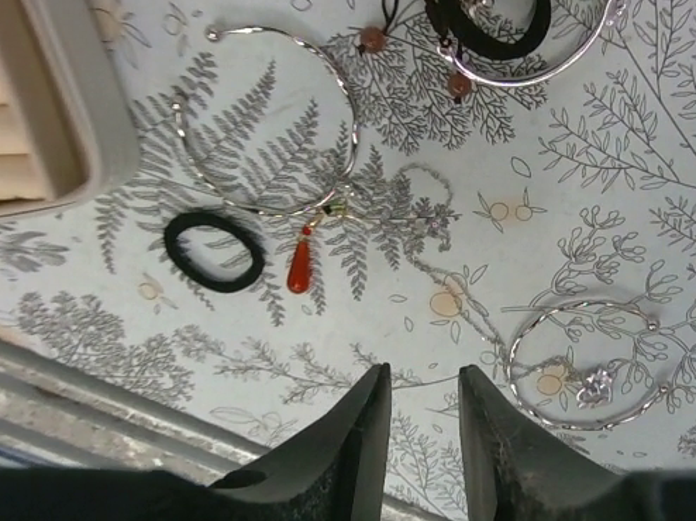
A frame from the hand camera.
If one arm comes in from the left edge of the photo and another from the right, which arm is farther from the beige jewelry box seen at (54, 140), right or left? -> right
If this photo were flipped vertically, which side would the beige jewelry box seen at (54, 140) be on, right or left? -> left
